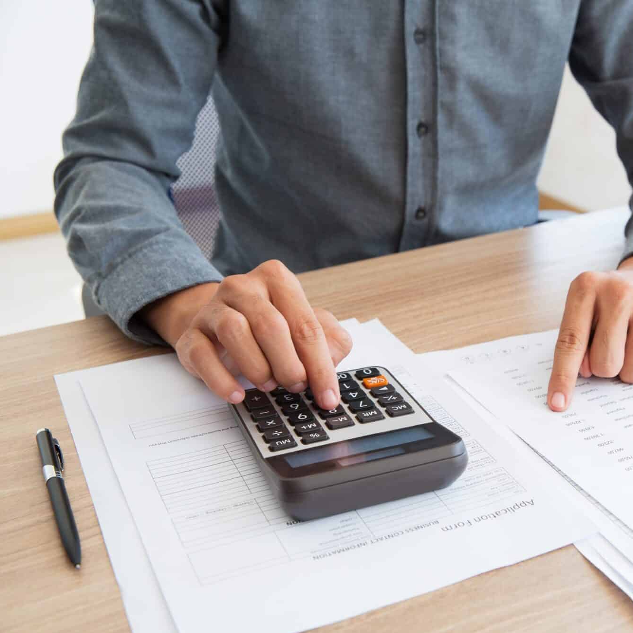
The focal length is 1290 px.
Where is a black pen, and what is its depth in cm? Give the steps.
Pixel: (58, 493)
Edge pixels: (43, 429), (78, 569)
Span in pixels = sqrt((78 - 43)^2 + (569 - 429)^2) = 144 px
Real span: about 9.3 cm
Depth = focal length * real span / span in pixels = 1290 * 9.3 / 144 = 83.3 cm
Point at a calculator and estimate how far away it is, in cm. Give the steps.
Pixel: (349, 444)
Edge pixels: (246, 438), (466, 452)
Span in pixels = sqrt((466 - 246)^2 + (452 - 438)^2) = 220 px
Real span: about 14.3 cm
Depth = focal length * real span / span in pixels = 1290 * 14.3 / 220 = 83.8 cm
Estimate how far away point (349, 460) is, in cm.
81.9
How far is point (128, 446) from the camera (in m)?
0.88
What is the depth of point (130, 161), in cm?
119.3
